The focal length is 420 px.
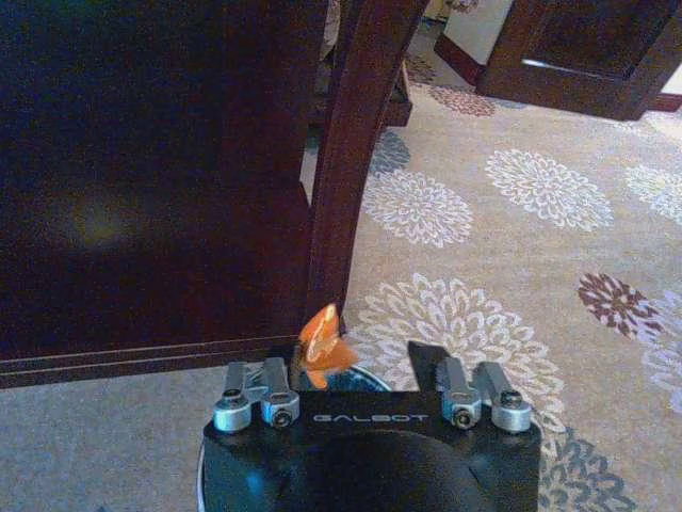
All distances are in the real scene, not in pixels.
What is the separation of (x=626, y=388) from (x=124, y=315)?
100.8 centimetres

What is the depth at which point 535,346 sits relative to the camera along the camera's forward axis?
2.966 feet

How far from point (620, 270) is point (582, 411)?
1.772 feet

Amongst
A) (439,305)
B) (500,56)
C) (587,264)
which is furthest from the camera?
(500,56)

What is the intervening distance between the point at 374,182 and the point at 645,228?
91.4 cm

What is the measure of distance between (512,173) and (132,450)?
1344 millimetres

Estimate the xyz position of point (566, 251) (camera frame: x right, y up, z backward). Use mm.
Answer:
(648, 20, -1169)

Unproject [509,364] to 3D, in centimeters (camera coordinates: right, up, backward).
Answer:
(35.4, -21.7, -84.8)

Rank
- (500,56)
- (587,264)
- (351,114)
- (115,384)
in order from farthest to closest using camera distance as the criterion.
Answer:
(500,56)
(587,264)
(115,384)
(351,114)

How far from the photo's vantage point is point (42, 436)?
2.003ft

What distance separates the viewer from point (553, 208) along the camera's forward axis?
131.9 centimetres

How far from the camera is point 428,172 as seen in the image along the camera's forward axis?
4.320 feet

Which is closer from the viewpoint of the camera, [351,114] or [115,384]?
[351,114]

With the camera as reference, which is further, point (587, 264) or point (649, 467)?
point (587, 264)

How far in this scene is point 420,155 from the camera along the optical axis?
1380 millimetres

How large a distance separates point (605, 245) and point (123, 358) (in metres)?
1.295

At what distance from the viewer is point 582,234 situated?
1249mm

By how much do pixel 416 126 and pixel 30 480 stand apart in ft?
4.694

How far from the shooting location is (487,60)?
6.007 ft

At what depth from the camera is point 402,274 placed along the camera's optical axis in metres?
0.971

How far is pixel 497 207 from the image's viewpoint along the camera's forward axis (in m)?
1.251

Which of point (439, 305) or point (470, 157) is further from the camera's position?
point (470, 157)

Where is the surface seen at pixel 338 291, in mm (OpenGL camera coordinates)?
(3, -55, -689)
